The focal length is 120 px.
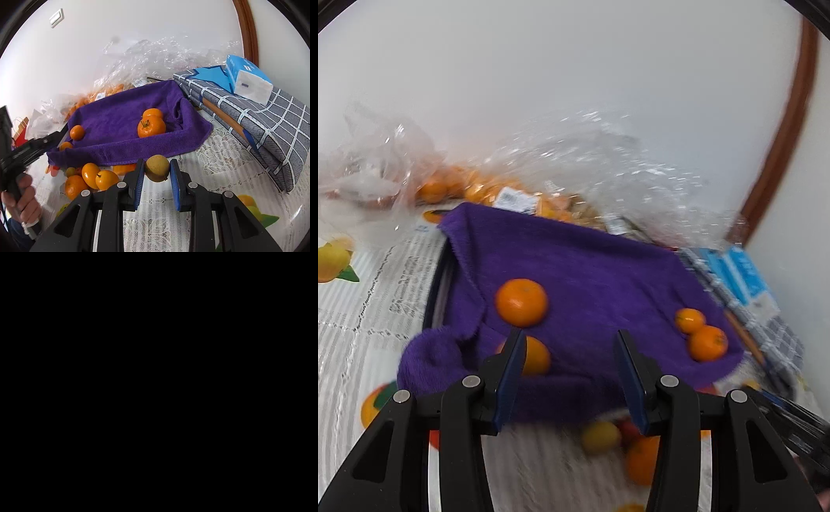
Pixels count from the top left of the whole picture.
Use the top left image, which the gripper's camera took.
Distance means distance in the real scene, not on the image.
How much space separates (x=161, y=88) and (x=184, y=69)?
0.133m

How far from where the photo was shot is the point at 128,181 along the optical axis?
82 millimetres

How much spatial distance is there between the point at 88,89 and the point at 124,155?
0.460 meters

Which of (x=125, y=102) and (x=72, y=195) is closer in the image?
(x=72, y=195)

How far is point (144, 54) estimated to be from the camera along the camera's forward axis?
368mm

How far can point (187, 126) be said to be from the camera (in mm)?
152

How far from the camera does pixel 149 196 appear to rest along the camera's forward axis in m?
0.130

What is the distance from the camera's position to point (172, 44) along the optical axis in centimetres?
35.2

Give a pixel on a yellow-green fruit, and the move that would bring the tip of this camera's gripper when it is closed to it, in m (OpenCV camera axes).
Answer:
(157, 167), offset (-0.001, -0.003, -0.022)

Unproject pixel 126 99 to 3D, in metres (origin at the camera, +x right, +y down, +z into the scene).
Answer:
(-0.087, -0.093, 0.322)

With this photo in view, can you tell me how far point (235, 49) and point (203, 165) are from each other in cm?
52.5

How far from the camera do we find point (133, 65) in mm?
380

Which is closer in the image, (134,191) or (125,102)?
(134,191)

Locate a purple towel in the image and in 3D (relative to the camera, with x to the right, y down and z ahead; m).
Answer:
(124,116), at (-0.078, -0.036, 0.273)

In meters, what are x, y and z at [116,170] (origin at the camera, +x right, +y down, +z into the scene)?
(-0.063, 0.059, 0.170)

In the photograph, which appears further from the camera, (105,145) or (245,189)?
(105,145)

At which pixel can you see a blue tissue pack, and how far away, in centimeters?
[250, 79], 15.6 centimeters

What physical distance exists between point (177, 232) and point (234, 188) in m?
0.080

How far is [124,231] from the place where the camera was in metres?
0.099

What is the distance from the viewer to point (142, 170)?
10.4 cm
